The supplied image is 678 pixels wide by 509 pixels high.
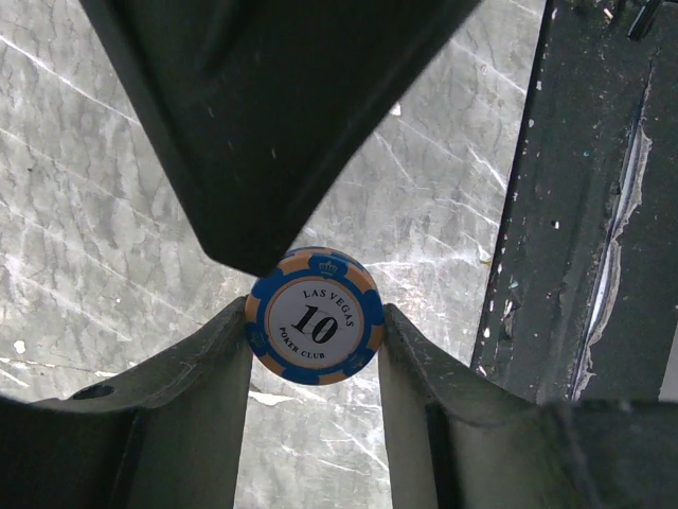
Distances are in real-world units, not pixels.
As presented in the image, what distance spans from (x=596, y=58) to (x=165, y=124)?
26.7cm

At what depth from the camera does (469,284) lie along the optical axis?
265mm

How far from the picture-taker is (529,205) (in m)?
0.26

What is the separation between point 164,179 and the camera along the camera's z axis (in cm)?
24.6

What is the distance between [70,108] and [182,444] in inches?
8.85

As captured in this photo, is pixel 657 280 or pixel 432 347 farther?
pixel 657 280

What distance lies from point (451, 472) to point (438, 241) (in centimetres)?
20.8

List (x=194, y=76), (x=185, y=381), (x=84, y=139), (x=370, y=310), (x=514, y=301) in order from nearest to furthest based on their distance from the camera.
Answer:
(x=194, y=76) < (x=185, y=381) < (x=370, y=310) < (x=84, y=139) < (x=514, y=301)

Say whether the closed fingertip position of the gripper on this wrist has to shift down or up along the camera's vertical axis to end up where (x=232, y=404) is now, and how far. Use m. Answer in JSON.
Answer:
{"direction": "down", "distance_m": 0.019}

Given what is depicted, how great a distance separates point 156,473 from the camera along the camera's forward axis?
0.07 meters

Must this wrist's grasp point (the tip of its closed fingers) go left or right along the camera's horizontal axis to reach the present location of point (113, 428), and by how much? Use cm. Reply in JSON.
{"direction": "left", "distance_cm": 2.0}

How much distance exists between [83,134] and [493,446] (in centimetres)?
25.9

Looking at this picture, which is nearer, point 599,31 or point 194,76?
point 194,76

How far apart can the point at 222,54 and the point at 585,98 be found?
10.05 inches

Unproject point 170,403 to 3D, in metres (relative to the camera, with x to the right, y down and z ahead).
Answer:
(-0.027, 0.023, 0.071)

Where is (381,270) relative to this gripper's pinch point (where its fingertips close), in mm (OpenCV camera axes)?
(31, -9, 111)

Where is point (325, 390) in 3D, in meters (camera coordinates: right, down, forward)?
(-0.008, 0.079, 0.266)

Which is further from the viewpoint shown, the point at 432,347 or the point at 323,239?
the point at 323,239

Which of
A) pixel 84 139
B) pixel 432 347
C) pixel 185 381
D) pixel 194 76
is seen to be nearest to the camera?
pixel 194 76

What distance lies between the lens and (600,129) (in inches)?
10.14

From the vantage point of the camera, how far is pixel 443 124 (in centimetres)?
25.3

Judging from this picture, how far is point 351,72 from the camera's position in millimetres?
62

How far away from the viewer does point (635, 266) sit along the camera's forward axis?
26.6 centimetres

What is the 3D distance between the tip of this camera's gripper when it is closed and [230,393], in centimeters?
4.7

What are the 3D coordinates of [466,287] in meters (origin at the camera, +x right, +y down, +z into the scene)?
(0.074, 0.019, 0.265)

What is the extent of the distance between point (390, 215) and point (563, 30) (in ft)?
0.46

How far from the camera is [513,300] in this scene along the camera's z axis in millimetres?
267
